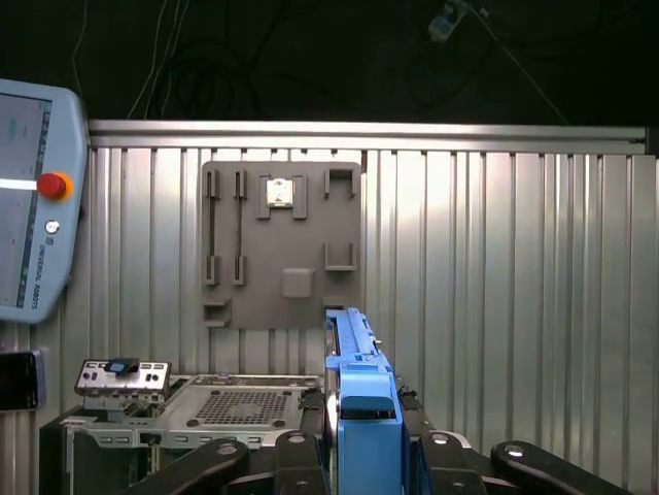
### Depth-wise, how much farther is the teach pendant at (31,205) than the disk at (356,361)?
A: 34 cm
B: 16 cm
A

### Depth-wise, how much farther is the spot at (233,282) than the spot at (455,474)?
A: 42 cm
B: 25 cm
A

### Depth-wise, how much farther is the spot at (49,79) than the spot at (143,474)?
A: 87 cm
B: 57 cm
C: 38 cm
A

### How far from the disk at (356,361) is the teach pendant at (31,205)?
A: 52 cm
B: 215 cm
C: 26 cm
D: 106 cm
A

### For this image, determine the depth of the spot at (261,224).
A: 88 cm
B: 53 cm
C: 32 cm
B

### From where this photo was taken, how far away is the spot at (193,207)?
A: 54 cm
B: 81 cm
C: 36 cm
A

